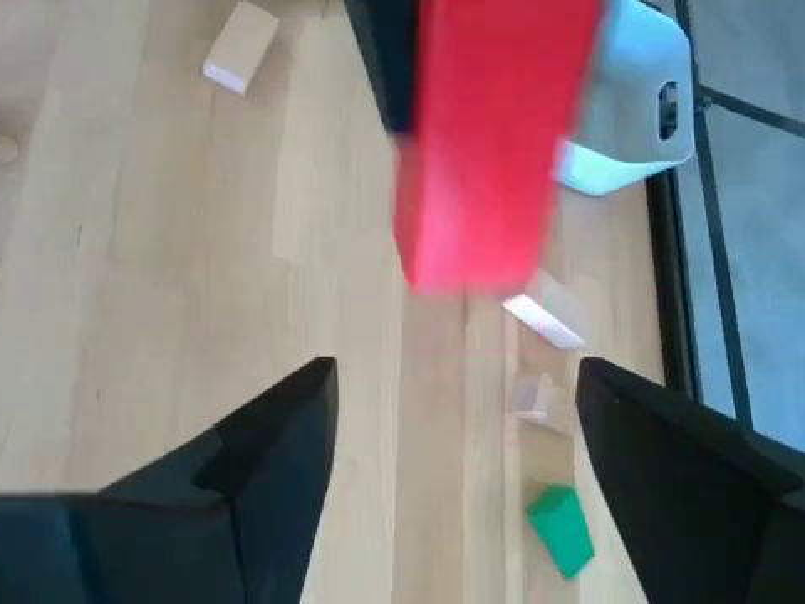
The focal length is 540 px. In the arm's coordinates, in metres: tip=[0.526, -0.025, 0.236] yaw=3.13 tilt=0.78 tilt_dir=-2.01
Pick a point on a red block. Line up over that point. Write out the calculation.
Red block: at (507, 49)
Where the gripper would land: (265, 453)
Gap right in the image: about -0.004 m
Gap up in the image: about 0.057 m
Image right, in the arm's axes = (cos(yaw), sin(yaw)) = (cos(3.13), sin(3.13)) = (-1.000, 0.012)
Image up, in the arm's axes = (-sin(yaw), cos(yaw)) = (-0.012, -1.000)
Move = gap right * image right + gap up * image up = -0.004 * (-1.000, 0.012) + 0.057 * (-0.012, -1.000) = (0.003, -0.057) m
Goal = tip + move = (0.526, -0.025) + (0.003, -0.057) = (0.529, -0.082) m
Length of the move = sqrt(0.003^2 + (-0.057)^2) = 0.057 m
Lined up to begin with (within 0.02 m)? 0.057 >= 0.02, so no
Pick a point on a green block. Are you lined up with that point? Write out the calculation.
Green block: at (555, 512)
Where the gripper would land: (265, 453)
Gap right in the image: about 0.193 m
Gap up in the image: about -0.035 m
Image right, in the arm's axes = (cos(yaw), sin(yaw)) = (cos(3.13), sin(3.13)) = (-1.000, 0.012)
Image up, in the arm's axes = (-sin(yaw), cos(yaw)) = (-0.012, -1.000)
Move = gap right * image right + gap up * image up = 0.193 * (-1.000, 0.012) + (-0.035) * (-0.012, -1.000) = (-0.193, 0.037) m
Goal = tip + move = (0.526, -0.025) + (-0.193, 0.037) = (0.333, 0.012) m
Length of the move = sqrt((-0.193)^2 + 0.037^2) = 0.197 m
Lined up (within 0.02 m)? 0.197 >= 0.02, so no
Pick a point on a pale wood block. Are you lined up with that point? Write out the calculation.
Pale wood block: at (245, 36)
Where the gripper would land: (265, 453)
Gap right in the image: about -0.040 m
Gap up in the image: about 0.282 m
Image right, in the arm's axes = (cos(yaw), sin(yaw)) = (cos(3.13), sin(3.13)) = (-1.000, 0.012)
Image up, in the arm's axes = (-sin(yaw), cos(yaw)) = (-0.012, -1.000)
Move = gap right * image right + gap up * image up = -0.040 * (-1.000, 0.012) + 0.282 * (-0.012, -1.000) = (0.037, -0.282) m
Goal = tip + move = (0.526, -0.025) + (0.037, -0.282) = (0.563, -0.307) m
Length of the move = sqrt(0.037^2 + (-0.282)^2) = 0.284 m
Lined up (within 0.02 m)? 0.284 >= 0.02, so no
